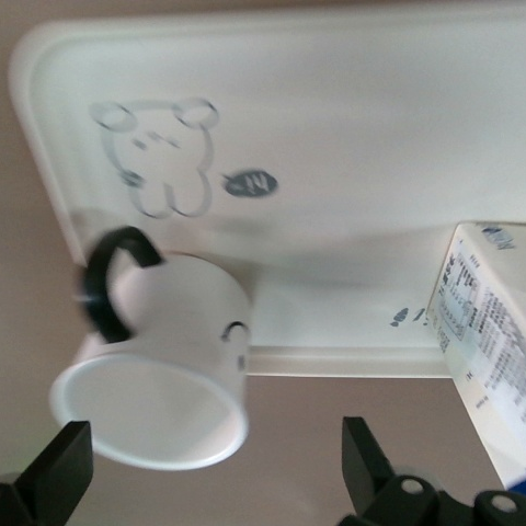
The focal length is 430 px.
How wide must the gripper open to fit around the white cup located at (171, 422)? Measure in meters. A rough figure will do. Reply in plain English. The real width of the white cup located at (171, 422) is roughly 0.08 meters.
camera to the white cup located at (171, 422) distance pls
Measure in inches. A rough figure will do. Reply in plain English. The estimated depth of the white cup located at (171, 422) from the camera is 9 inches.
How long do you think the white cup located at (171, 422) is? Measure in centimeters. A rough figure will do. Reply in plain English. Along its longest axis, the white cup located at (171, 422) measures 12 centimeters.
